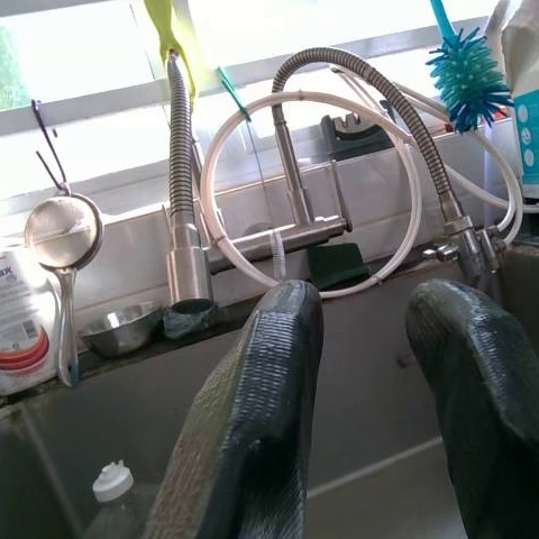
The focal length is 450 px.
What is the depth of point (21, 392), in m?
0.43
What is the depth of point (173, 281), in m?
0.25
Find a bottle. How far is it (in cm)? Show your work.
Pixel: (17, 302)
Opposite edges: (17, 245), (17, 391)
Span in the image = 391 - 245 = 146 px
Physical span ≈ 13.7 cm
Distance from the camera = focal length × physical span / span in the image = 450 × 13.7 / 146 = 42.2 cm
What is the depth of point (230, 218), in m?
0.51
